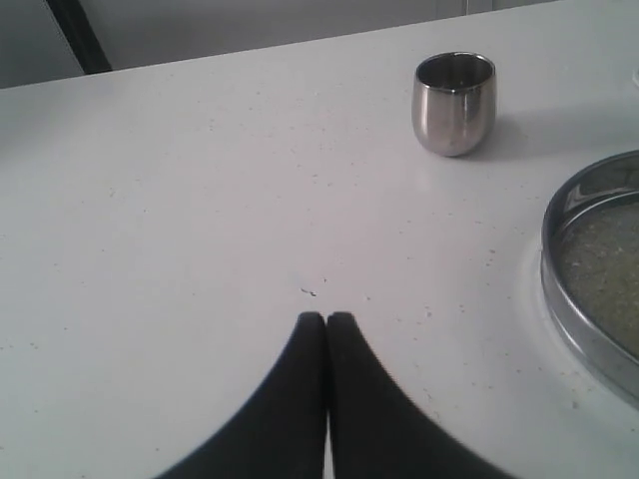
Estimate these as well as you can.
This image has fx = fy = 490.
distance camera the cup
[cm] 42.0 centimetres
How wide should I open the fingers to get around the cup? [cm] 7.3 centimetres
